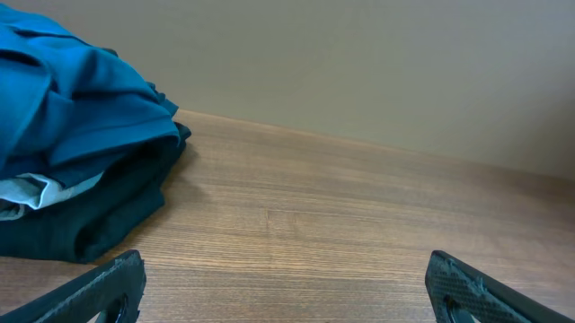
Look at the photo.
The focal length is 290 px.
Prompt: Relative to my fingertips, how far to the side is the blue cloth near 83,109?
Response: Roughly 17.5cm left for the blue cloth near 83,109.

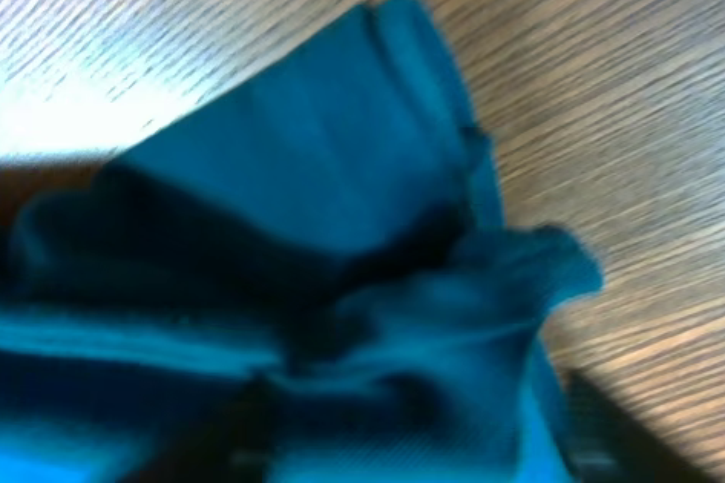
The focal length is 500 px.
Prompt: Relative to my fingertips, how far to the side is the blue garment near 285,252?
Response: Roughly 4.4cm left for the blue garment.

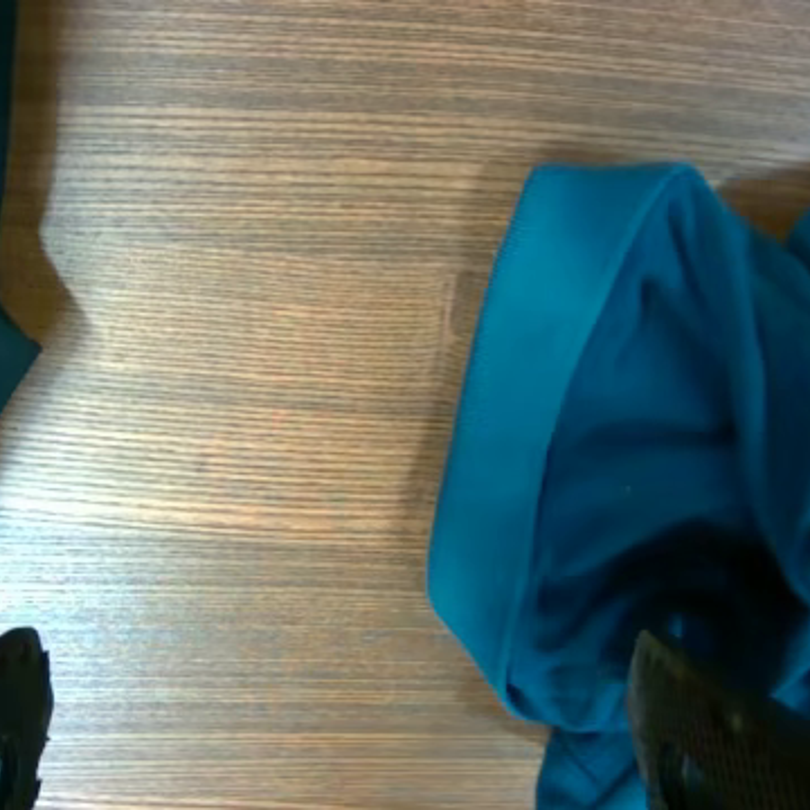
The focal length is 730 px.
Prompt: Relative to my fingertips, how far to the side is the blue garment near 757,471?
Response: Roughly 12.4cm right for the blue garment near 757,471.

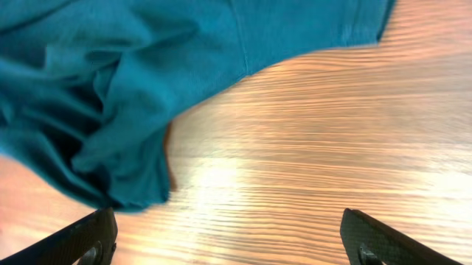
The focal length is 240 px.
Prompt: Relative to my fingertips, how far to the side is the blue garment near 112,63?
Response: Roughly 13.9cm left for the blue garment.

